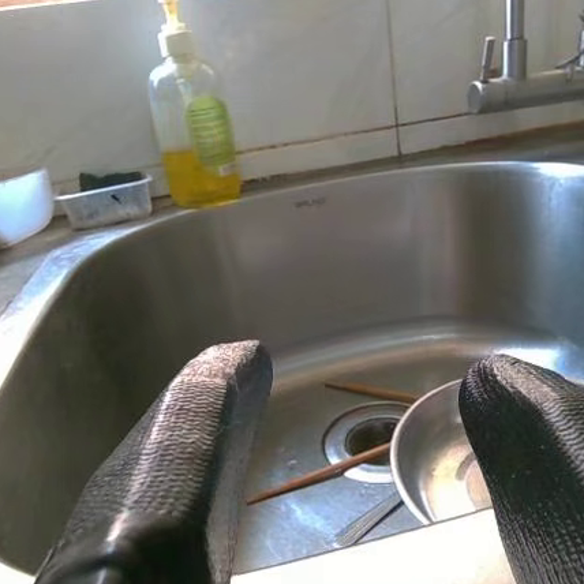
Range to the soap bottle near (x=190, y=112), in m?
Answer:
Roughly 0.488 m
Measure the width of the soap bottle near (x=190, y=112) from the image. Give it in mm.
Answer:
Roughly 66 mm
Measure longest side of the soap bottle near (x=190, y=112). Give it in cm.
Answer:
Roughly 16.1 cm
